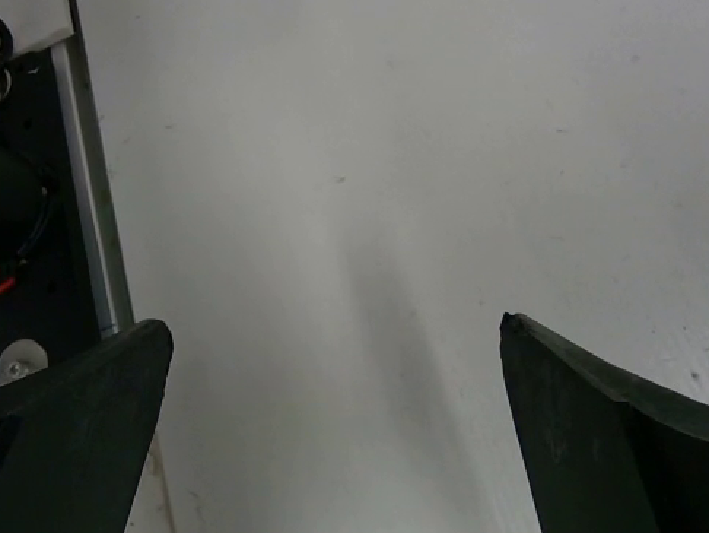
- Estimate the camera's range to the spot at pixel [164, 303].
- About 10.8 in
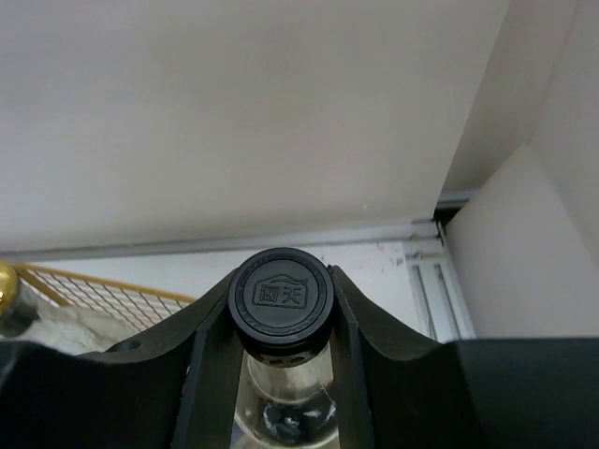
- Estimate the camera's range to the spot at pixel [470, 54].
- About 13.4 in
